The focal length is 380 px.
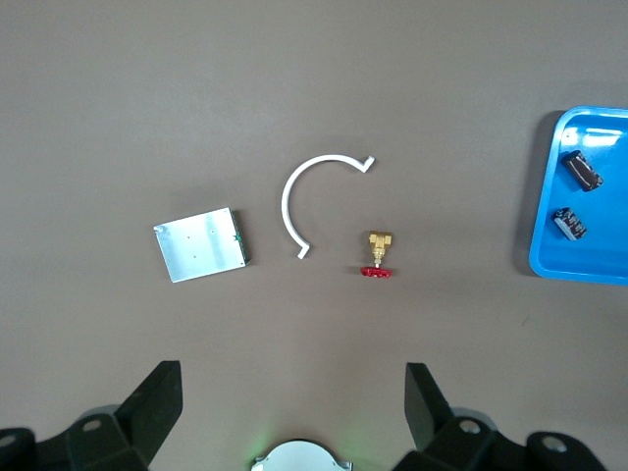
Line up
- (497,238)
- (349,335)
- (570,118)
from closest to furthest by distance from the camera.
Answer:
(570,118)
(497,238)
(349,335)

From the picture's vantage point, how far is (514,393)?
2.236 ft

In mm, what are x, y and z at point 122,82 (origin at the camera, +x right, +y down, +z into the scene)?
(-314, -252, 606)

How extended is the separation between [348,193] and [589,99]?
394 millimetres

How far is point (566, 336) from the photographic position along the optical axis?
655mm

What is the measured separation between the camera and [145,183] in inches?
25.08

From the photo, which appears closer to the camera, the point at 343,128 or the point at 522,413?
the point at 343,128

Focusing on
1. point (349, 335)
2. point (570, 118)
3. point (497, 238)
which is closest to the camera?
point (570, 118)

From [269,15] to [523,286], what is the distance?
1.970 feet

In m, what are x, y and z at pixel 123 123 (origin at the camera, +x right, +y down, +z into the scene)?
(-0.318, -0.191, 0.619)

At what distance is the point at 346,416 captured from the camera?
0.707 m

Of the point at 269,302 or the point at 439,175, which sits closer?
the point at 439,175

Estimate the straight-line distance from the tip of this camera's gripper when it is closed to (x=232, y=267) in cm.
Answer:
47.4

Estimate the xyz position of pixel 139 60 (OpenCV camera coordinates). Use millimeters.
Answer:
(-281, -284, 598)

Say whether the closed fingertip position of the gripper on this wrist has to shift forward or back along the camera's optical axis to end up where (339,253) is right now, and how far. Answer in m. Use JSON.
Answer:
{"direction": "forward", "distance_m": 0.481}

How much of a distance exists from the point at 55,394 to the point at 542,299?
915 mm

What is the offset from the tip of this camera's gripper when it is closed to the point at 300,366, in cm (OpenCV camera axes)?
(-2.0, 16.9, 52.7)

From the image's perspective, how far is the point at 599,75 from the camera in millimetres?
571

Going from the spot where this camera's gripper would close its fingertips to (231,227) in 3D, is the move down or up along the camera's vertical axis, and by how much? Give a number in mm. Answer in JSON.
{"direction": "up", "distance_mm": 82}

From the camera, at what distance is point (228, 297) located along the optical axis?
67.1 cm

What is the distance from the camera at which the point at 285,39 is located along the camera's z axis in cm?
58.2

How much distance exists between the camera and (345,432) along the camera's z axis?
71.4cm

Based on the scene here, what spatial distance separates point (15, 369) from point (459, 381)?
0.833 m

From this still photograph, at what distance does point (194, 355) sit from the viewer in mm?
697

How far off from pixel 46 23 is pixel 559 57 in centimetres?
79.4

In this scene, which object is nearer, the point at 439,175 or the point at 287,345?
the point at 439,175

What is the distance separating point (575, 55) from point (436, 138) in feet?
0.769
